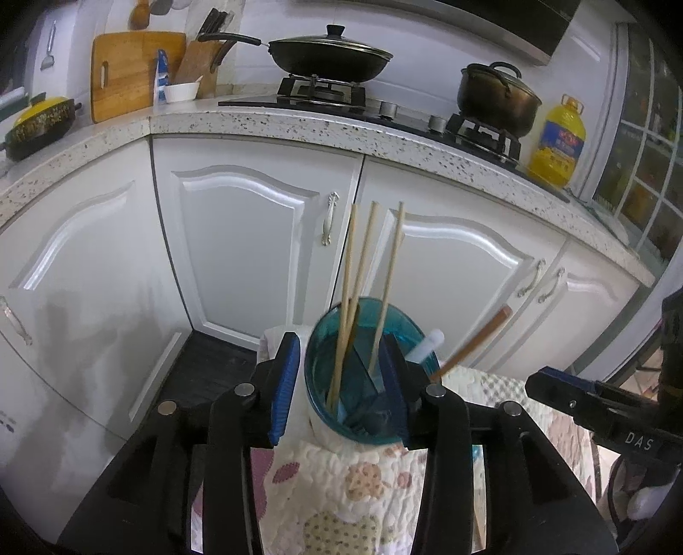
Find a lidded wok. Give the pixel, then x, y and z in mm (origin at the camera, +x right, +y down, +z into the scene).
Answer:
[329, 58], at (-19, -486, 428)

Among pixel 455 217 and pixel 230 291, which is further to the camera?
pixel 230 291

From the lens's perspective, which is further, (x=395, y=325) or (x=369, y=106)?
(x=369, y=106)

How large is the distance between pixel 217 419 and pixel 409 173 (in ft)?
1.35

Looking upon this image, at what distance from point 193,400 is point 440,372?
76.2cm

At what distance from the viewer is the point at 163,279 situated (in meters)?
0.60

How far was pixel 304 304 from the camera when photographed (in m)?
0.62

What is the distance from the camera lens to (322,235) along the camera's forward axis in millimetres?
480

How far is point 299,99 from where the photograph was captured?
0.50m

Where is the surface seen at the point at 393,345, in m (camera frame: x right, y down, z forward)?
(0.024, 0.029, 0.110)

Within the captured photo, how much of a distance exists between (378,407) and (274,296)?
1.506 feet

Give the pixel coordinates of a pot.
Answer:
(498, 96)

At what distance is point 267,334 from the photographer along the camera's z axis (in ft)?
1.55

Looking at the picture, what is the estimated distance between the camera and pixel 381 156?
1.162 ft

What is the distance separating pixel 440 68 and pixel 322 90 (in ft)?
1.54

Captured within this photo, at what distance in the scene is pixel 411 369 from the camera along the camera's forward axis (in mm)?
92

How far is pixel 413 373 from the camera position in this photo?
0.295 feet

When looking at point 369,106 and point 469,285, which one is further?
point 369,106

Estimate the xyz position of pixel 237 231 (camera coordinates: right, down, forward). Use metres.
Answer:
(-0.209, -0.100, 0.516)
